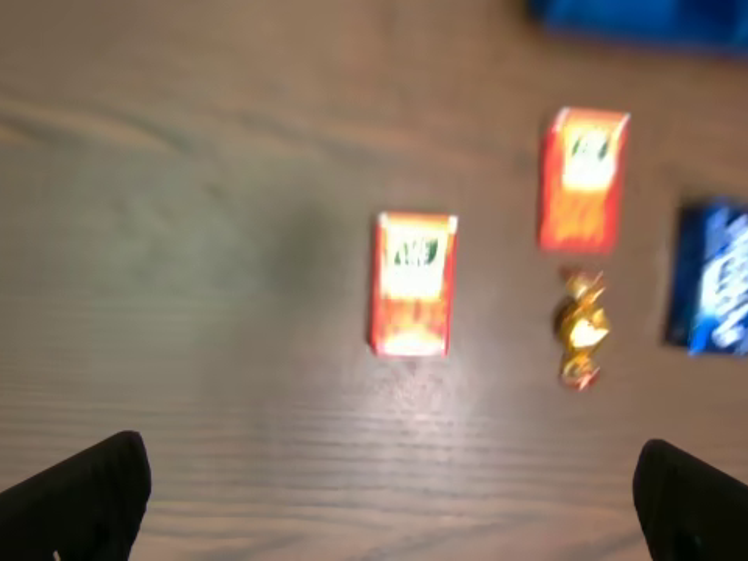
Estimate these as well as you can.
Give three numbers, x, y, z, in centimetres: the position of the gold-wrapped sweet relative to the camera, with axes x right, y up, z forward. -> 10.1, -2.1, 25.0
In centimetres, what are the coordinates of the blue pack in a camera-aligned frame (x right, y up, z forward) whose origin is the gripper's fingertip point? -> 16.5, 3.7, 14.5
